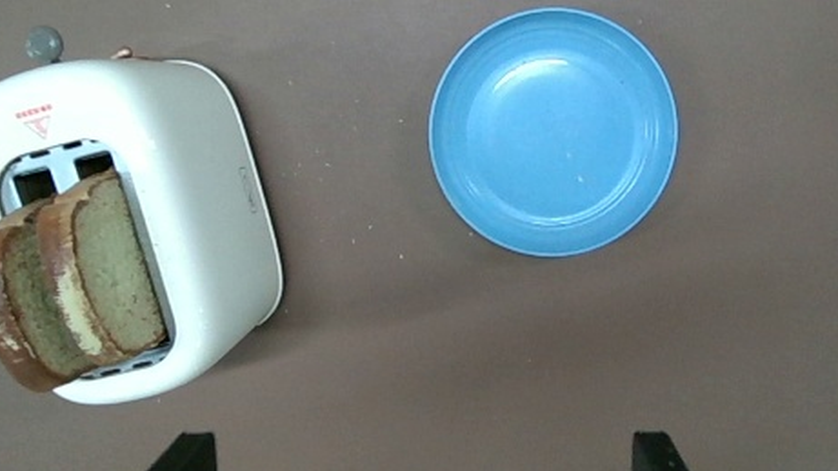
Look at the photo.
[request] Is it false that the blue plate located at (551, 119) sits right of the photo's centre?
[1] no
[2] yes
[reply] 1
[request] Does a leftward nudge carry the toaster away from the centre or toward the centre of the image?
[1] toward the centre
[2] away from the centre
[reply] 2
